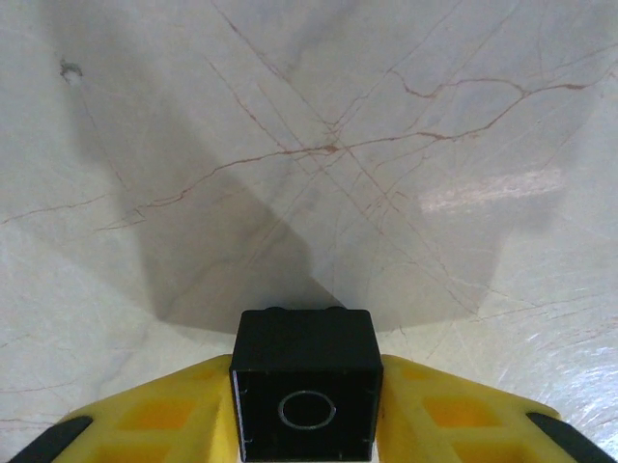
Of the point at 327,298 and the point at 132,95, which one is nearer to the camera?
the point at 132,95

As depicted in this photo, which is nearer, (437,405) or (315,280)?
(437,405)

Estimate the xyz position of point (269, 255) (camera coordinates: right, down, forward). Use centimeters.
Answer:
(-0.8, 0.5, 9.3)

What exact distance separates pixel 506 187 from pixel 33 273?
0.382 feet

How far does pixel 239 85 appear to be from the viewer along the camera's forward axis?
0.248 feet

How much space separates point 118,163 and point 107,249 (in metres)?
0.02

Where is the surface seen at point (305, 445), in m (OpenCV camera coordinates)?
(0.000, 0.048, 0.086)

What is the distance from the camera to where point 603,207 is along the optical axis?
0.286 feet

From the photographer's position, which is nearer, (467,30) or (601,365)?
(467,30)

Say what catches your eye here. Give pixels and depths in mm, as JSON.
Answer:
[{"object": "pale marbled table", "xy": [338, 145], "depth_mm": 81}, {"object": "small black plastic cube", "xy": [305, 371], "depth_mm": 78}]

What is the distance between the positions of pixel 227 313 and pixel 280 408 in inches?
1.15

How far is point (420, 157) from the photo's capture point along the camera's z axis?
82 millimetres

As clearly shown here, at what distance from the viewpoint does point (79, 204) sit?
8.7cm

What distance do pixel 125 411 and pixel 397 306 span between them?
66mm

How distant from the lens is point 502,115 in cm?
7.8

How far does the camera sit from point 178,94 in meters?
0.08

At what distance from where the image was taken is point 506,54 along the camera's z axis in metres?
0.07

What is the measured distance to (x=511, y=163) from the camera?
0.271 ft
